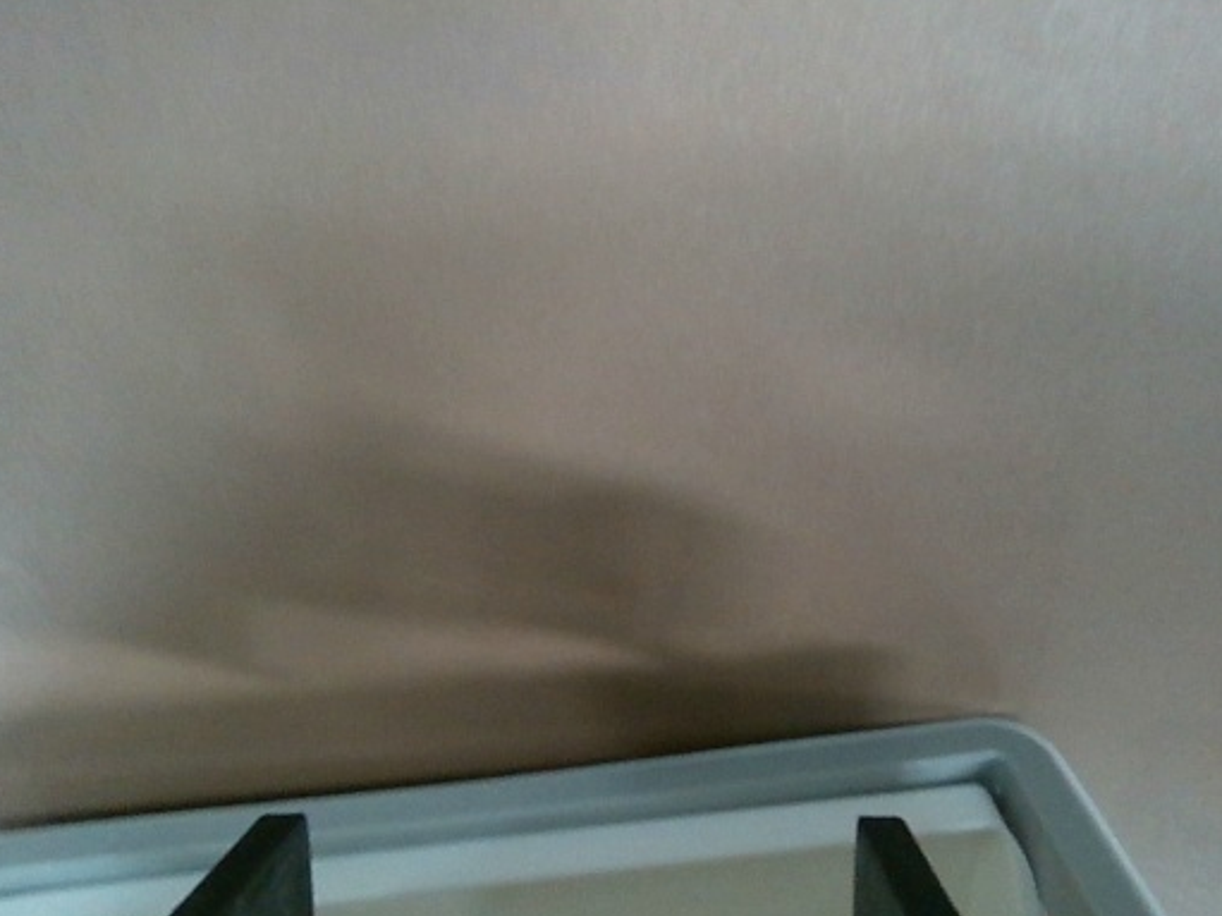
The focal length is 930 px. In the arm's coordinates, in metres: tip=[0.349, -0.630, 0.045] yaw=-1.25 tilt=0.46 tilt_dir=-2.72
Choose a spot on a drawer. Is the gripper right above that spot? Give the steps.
Drawer: pixel (587, 785)
Going straight down, the gripper lands at: (582, 668)
Offset right in the picture ≈ 0.000 m
Offset up in the picture ≈ -0.026 m
Picture right, in the arm's axes = (cos(yaw), sin(yaw)) = (cos(-1.25), sin(-1.25)) = (0.315, -0.949)
Picture up, in the arm's axes = (-sin(yaw), cos(yaw)) = (0.949, 0.315)
Move = offset right × picture right + offset up × picture up = 0.000 × (0.315, -0.949) + (-0.026) × (0.949, 0.315) = (-0.025, -0.008) m
Goal = tip + move = (0.349, -0.630) + (-0.025, -0.008) = (0.324, -0.638) m
Length of the move = √((-0.025)² + (-0.008)²) = 0.026 m
Lined up (within 0.02 m)? 0.026 ≥ 0.02, so no
